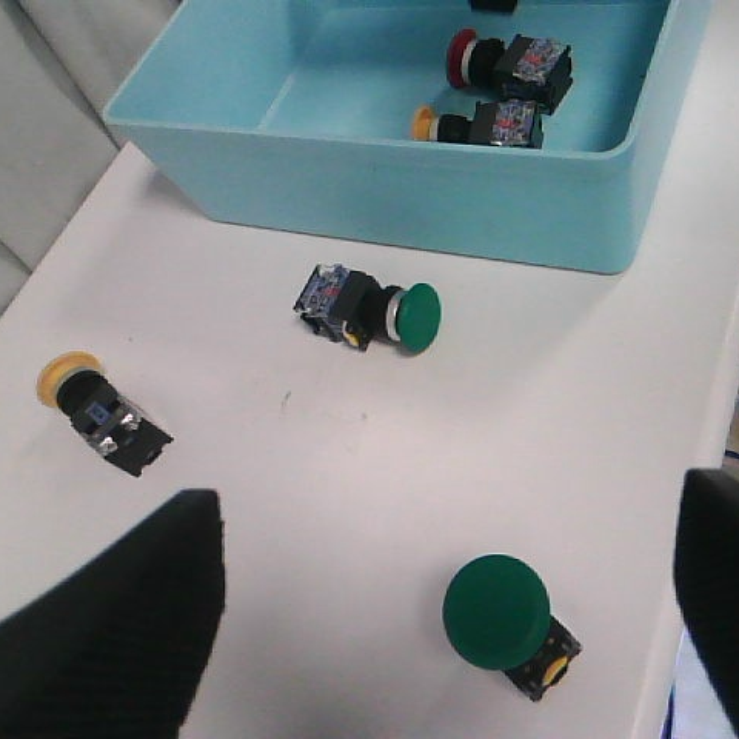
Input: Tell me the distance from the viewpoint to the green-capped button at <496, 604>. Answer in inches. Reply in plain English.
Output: In camera coordinates, the green-capped button at <496, 604> has a depth of 10.3 inches.
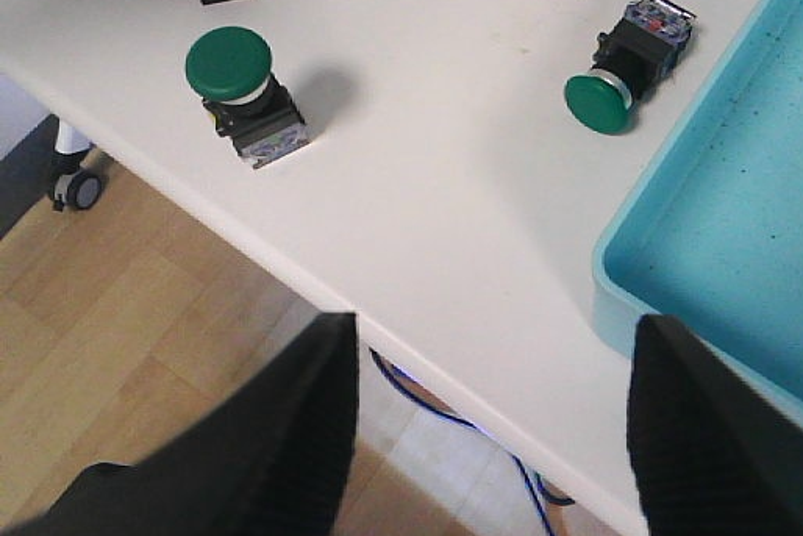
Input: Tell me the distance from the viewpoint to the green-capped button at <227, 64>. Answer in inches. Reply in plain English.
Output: In camera coordinates, the green-capped button at <227, 64> has a depth of 13.4 inches.
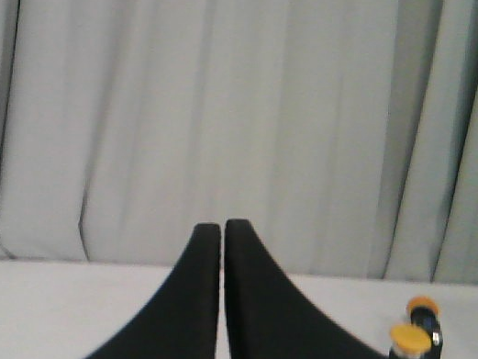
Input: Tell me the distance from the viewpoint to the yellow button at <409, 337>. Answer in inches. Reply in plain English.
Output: In camera coordinates, the yellow button at <409, 337> has a depth of 17.0 inches.
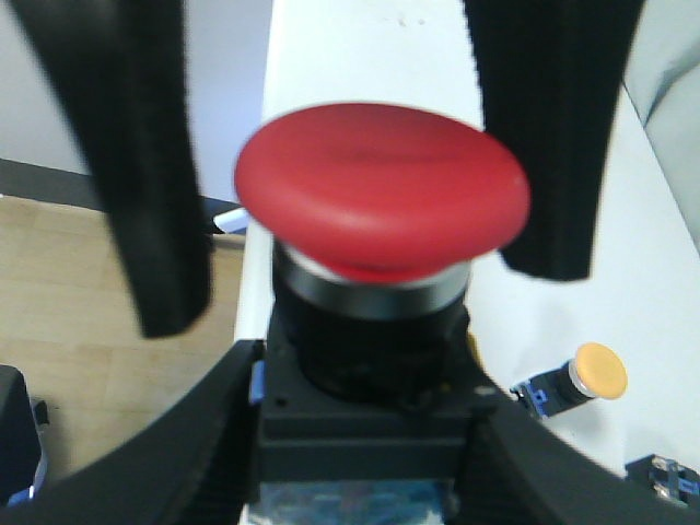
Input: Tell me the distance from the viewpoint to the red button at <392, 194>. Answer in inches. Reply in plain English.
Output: In camera coordinates, the red button at <392, 194> has a depth of 2.3 inches.
